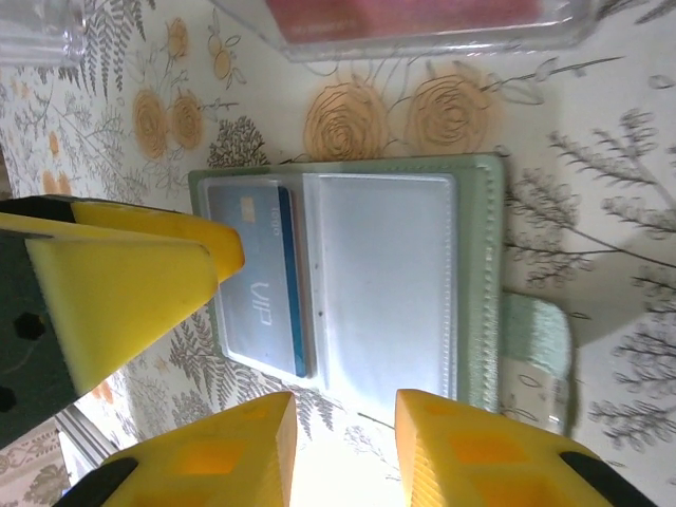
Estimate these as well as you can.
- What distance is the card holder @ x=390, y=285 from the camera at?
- 0.144 m
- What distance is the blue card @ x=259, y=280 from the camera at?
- 0.189 m
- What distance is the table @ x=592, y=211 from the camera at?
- 0.107 m
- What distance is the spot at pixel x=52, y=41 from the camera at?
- 0.262 m
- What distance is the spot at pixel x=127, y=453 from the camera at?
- 0.065 m
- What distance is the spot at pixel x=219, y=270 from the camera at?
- 0.151 m
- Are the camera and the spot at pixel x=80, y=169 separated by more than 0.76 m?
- Nope
